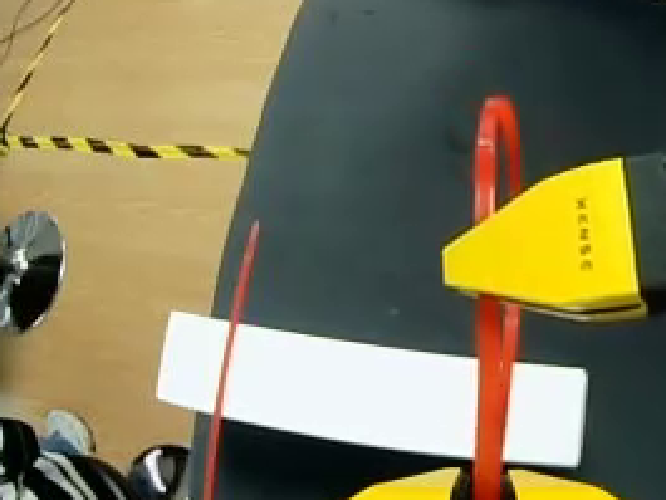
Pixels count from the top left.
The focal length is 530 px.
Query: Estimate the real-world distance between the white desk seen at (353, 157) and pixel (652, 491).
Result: I can't see the white desk here.
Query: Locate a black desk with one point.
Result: (358, 104)
